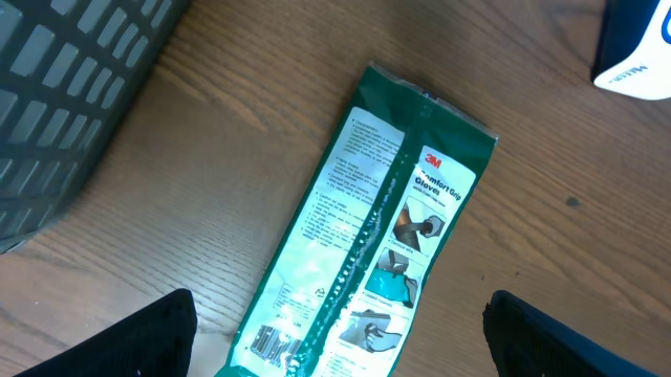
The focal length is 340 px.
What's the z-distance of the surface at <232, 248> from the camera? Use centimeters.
31.5
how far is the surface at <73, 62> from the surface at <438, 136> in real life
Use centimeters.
26.4
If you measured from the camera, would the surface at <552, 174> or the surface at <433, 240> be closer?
surface at <433, 240>
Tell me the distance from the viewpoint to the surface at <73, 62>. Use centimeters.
19.5
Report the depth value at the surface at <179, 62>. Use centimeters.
31.0
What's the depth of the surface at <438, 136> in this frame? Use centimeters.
29.8
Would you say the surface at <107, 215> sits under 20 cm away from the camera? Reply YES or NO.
NO
